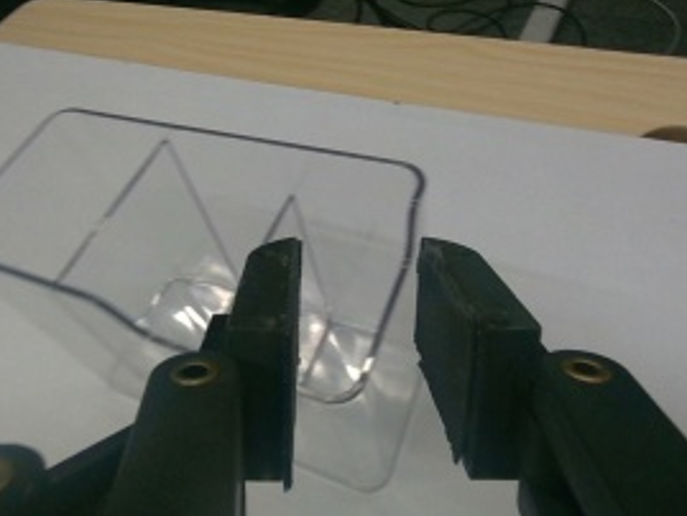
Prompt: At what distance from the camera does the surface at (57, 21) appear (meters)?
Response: ~0.468 meters

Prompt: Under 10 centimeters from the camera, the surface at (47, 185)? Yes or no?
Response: no

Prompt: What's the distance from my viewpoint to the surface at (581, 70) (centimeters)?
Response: ~33.8 centimeters

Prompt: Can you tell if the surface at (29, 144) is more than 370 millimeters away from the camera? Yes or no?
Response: no

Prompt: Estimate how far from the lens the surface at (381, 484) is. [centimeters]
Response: ~19.5 centimeters

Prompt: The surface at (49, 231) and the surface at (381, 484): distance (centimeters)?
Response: ~14.2 centimeters

